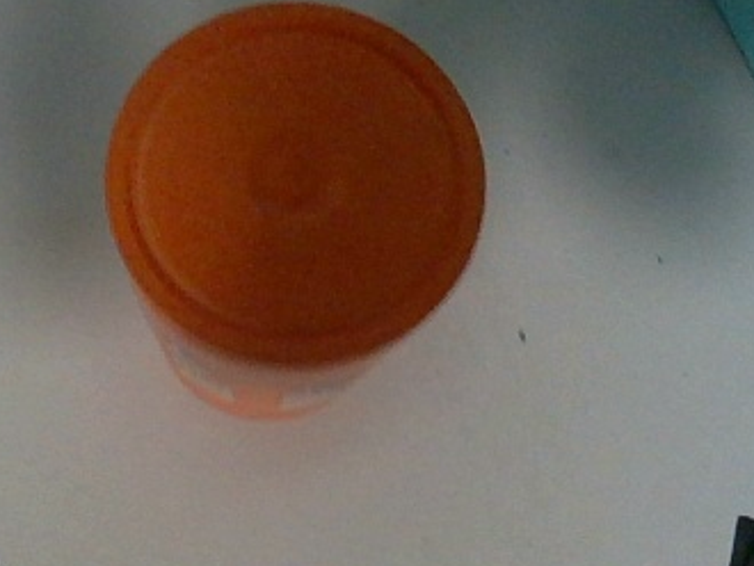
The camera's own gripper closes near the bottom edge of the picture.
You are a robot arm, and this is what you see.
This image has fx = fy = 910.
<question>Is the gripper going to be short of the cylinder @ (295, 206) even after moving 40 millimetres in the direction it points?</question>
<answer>no</answer>
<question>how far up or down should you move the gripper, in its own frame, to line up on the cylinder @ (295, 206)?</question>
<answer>up: 30 millimetres</answer>
